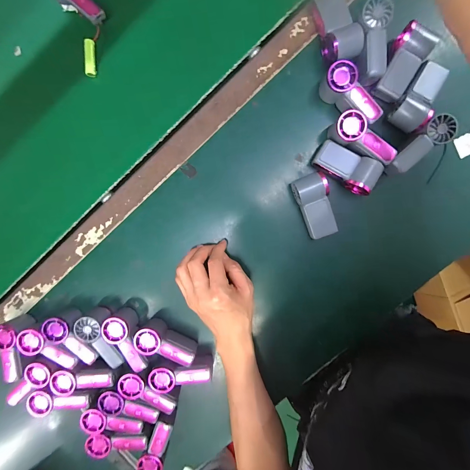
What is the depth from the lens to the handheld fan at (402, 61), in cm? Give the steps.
Edge pixels: (425, 27), (378, 98)
Actual span across the line of sight ≈ 11.7 cm
Span in the image = sqrt((425 - 378)^2 + (98 - 27)^2) = 85 px
Focal length ≈ 250 px
Distance from the camera = focal length * actual span / span in the image = 250 * 11.7 / 85 = 34.4 cm
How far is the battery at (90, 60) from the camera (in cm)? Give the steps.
Edge pixels: (89, 38), (90, 77)
Actual span across the line of sight ≈ 6.1 cm
Span in the image = sqrt((90 - 89)^2 + (77 - 38)^2) = 39 px
Distance from the camera = focal length * actual span / span in the image = 250 * 6.1 / 39 = 39.1 cm
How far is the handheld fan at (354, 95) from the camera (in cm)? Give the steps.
Edge pixels: (322, 79), (382, 114)
Actual span across the line of sight ≈ 9.6 cm
Span in the image = sqrt((382 - 322)^2 + (114 - 79)^2) = 69 px
Distance from the camera = focal length * actual span / span in the image = 250 * 9.6 / 69 = 34.8 cm
